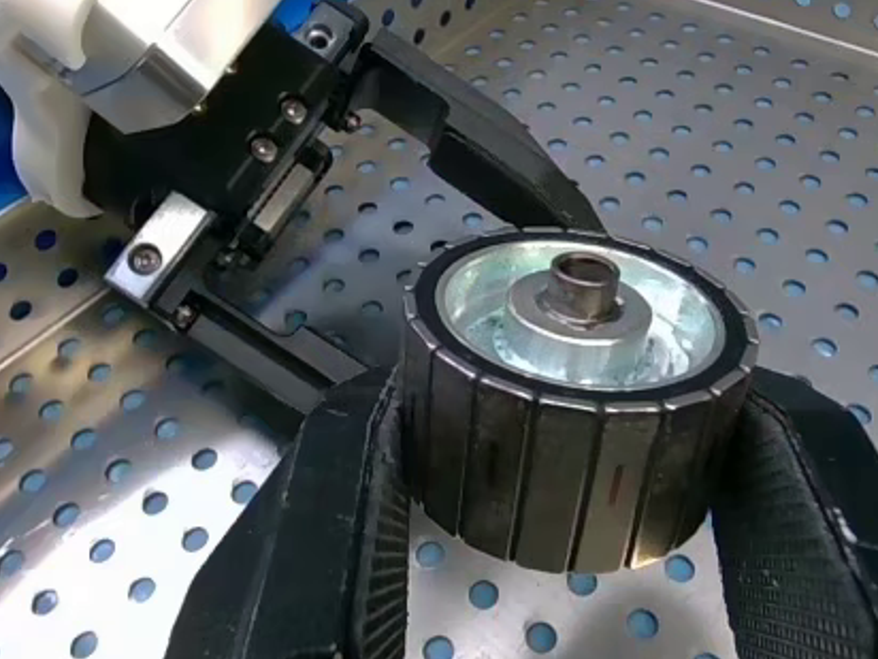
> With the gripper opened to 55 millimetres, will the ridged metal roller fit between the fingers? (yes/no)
yes
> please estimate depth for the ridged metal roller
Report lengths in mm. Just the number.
79
